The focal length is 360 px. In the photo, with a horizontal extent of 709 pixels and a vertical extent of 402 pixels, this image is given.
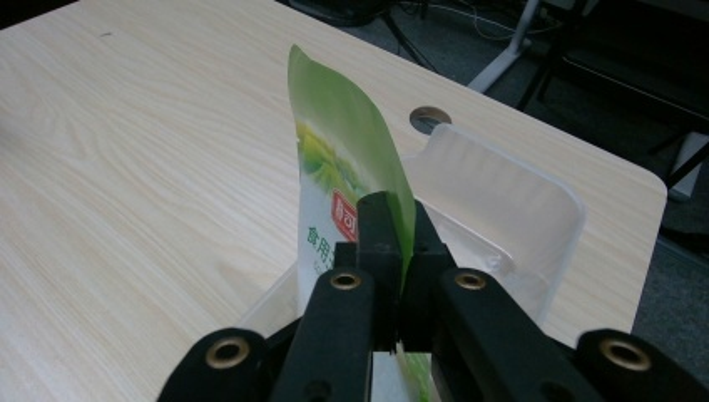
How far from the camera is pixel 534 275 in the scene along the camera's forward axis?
0.274 meters

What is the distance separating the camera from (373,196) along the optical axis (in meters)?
0.109

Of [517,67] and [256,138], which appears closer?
[256,138]

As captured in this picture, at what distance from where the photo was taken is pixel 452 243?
33.1 centimetres

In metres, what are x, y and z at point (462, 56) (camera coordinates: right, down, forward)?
(0.467, -0.622, 1.561)

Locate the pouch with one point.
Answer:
(335,159)

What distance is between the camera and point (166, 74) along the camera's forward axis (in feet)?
1.484

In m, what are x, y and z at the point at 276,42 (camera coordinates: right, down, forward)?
(-0.107, -0.218, 0.501)

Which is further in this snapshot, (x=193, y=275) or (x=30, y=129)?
(x=30, y=129)

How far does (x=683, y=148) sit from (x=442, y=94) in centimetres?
124.9

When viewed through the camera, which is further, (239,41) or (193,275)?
(239,41)

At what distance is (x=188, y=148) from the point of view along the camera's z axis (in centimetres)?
38.4

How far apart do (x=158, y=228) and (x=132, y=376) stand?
0.404 ft

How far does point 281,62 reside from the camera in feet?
1.560

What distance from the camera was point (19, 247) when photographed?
1.028 feet

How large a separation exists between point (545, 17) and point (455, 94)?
1.564 meters

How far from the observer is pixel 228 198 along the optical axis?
1.146 ft

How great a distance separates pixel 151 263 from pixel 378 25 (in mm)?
1659
